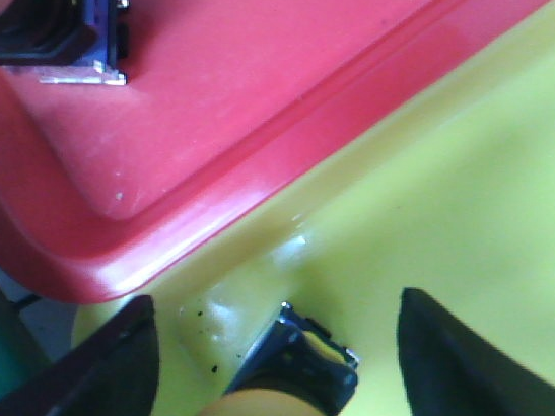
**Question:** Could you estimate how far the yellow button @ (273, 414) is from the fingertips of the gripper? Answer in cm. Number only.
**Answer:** 2.2

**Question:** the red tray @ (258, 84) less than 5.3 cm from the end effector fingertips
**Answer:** no

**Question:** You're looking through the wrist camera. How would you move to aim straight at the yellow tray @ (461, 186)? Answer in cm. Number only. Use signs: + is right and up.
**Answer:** (+6.0, +1.6)

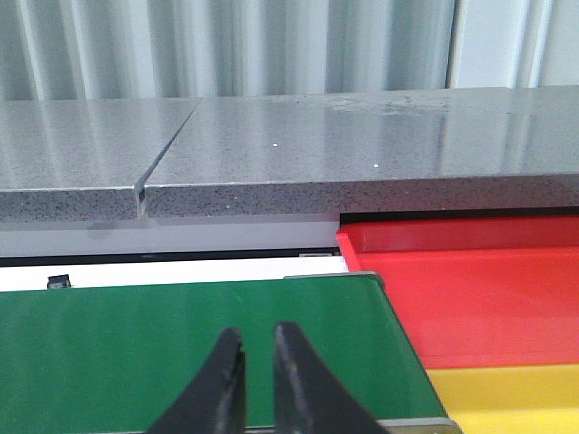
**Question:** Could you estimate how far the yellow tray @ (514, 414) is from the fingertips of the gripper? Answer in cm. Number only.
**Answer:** 28.9

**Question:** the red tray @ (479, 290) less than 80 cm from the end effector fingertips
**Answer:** yes

